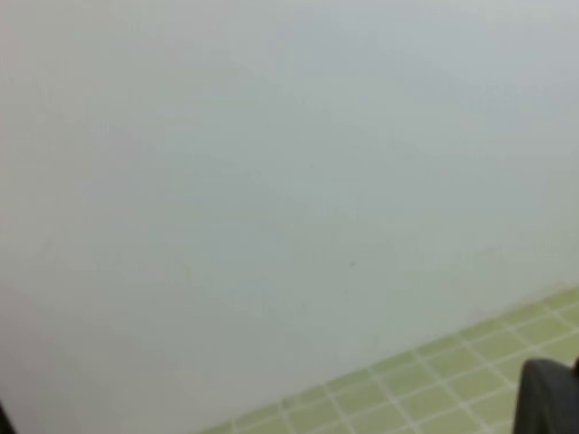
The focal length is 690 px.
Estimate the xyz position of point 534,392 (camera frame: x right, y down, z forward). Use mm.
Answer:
(36, 26, 105)

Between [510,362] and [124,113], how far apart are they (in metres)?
0.392

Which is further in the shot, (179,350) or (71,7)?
(179,350)

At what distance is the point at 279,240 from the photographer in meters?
0.599

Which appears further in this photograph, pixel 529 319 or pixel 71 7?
pixel 529 319

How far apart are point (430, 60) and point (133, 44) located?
241 millimetres

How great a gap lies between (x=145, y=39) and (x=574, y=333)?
0.452 m

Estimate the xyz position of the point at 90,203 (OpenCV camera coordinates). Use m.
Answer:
(-0.156, -0.010, 0.543)

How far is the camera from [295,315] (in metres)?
0.628

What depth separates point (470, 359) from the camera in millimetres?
636

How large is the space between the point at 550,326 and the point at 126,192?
0.405 meters

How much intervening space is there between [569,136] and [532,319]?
6.96 inches

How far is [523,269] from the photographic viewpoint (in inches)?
26.79

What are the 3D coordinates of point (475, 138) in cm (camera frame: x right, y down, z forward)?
(16.4, -7.0, 61.6)

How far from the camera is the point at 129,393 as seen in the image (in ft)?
1.995

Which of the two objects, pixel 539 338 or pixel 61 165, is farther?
pixel 539 338

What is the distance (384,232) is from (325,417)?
0.171m

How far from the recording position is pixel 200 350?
0.613 m

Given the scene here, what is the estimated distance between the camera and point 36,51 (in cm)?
49.2

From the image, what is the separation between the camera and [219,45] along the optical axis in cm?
52.4

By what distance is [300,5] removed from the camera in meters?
0.530
